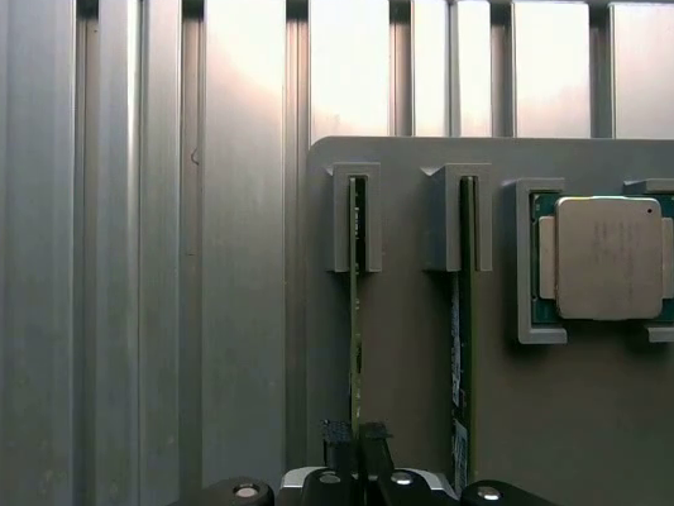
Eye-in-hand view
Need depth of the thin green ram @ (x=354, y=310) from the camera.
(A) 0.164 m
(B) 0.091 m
A
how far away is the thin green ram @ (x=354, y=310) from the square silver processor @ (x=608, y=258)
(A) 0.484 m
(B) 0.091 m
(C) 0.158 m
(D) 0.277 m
B
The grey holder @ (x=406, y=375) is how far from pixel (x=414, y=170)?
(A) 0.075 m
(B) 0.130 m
A
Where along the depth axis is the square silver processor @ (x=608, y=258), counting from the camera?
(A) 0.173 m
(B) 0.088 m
A
